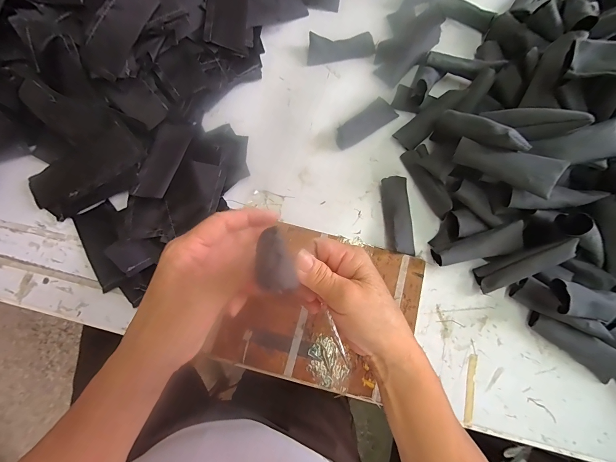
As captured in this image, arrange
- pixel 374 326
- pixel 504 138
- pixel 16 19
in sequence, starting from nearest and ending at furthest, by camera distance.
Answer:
pixel 374 326 < pixel 504 138 < pixel 16 19

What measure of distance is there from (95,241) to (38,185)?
0.116 m

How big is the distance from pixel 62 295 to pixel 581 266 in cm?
64.4

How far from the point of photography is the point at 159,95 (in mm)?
406

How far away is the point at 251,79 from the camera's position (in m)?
0.462

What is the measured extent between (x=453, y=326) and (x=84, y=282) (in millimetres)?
468

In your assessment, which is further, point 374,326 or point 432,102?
point 432,102

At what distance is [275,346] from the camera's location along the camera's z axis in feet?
1.138

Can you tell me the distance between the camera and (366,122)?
1.444 ft

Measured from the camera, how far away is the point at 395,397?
0.743 ft

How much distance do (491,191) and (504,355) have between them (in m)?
0.203

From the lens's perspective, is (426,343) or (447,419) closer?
(447,419)

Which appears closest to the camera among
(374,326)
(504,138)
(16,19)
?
(374,326)

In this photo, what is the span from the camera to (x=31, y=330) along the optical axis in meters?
1.095

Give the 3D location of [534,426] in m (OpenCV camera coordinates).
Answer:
(0.264, 0.228, 0.339)

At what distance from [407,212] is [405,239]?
0.038m

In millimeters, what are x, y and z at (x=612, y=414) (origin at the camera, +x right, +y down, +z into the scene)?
(360, 217, 343)

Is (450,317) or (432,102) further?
(432,102)

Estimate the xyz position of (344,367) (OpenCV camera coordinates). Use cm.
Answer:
(4.3, 16.0, 34.2)

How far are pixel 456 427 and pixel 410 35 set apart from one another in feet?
1.622

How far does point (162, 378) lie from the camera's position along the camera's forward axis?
194 millimetres

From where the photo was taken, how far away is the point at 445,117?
39.0 centimetres

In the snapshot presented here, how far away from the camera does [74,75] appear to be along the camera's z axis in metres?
0.373
